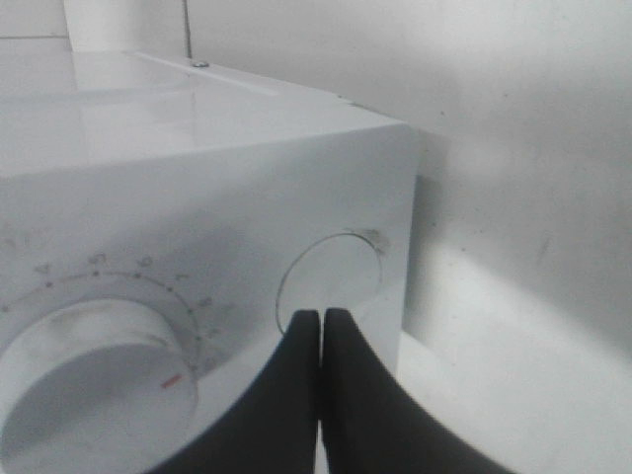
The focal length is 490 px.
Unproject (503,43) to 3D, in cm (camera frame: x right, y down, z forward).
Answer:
(4.9, -4.6, 13.1)

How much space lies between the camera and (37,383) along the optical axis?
3.59 inches

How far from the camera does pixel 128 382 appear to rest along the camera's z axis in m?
0.100

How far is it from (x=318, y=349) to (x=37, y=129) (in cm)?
8.9

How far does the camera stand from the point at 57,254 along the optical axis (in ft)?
0.331

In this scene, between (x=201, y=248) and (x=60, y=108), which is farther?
(x=60, y=108)

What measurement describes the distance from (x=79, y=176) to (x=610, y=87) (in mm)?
115

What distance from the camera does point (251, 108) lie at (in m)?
0.161

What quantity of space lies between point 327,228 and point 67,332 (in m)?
0.068

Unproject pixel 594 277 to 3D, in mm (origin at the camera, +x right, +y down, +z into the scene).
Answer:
(68, 15, 122)

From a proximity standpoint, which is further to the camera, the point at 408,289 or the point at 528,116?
the point at 408,289

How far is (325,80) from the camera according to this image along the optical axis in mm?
206

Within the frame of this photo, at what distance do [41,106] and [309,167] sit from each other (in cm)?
9.0

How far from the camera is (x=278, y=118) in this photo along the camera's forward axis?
14.5 cm

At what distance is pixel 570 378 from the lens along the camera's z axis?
13.3 cm

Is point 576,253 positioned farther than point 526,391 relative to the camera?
No

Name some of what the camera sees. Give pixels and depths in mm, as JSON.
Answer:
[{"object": "dial", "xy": [95, 370], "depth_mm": 96}, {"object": "round button", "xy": [336, 272], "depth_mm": 143}]

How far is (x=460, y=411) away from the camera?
17.2 cm
